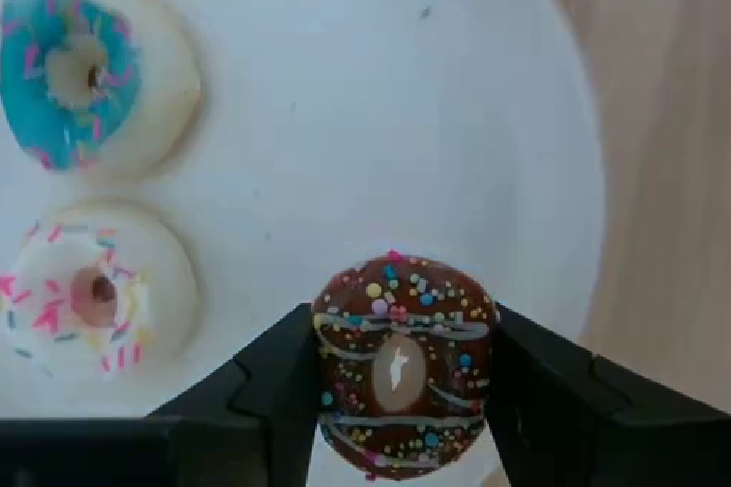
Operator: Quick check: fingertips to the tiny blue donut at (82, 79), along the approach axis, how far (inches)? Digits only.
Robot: 1.0
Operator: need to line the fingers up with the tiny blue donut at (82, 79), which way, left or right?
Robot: left
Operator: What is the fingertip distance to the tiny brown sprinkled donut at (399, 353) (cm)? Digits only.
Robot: 2.4
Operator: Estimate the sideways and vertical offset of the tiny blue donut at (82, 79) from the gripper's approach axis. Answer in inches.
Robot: left: 3.0 / up: 2.0
